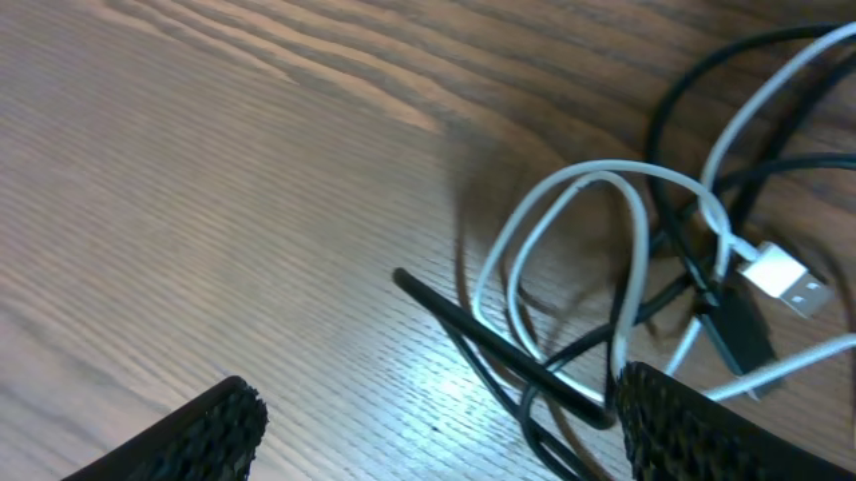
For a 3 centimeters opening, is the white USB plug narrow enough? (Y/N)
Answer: Y
